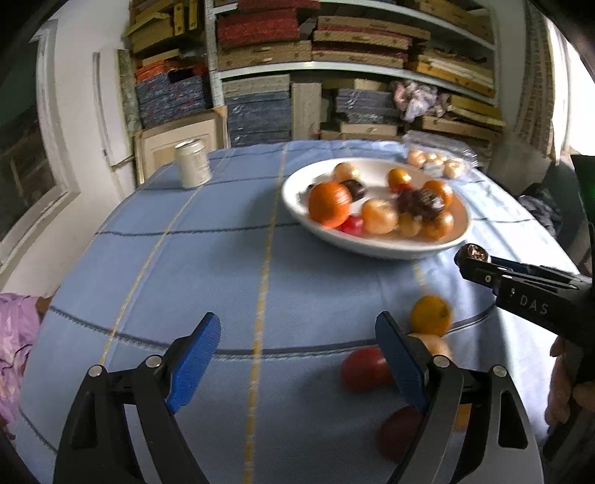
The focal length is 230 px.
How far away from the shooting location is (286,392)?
0.459 ft

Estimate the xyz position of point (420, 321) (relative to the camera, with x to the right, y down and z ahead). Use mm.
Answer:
(93, 52, 151)

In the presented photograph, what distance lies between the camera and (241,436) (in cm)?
11.3

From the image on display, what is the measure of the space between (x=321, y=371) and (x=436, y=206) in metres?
0.208

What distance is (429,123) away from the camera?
1010 millimetres

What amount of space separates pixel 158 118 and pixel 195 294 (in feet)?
5.186

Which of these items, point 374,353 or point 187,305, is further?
point 187,305

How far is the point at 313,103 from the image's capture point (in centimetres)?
114.5

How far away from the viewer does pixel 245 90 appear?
106.5 centimetres

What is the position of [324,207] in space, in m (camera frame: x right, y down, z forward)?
(0.025, -0.043, 0.212)

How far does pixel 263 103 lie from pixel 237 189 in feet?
3.510

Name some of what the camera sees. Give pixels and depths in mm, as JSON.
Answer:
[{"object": "blue checked tablecloth", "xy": [222, 242], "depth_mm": 268}]

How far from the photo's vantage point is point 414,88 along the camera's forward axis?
989mm

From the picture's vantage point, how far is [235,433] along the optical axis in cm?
11.5

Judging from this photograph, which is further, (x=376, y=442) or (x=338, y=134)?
(x=338, y=134)

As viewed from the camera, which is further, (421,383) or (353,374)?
(353,374)

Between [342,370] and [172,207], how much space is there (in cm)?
36.2

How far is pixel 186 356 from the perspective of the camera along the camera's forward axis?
0.075 metres
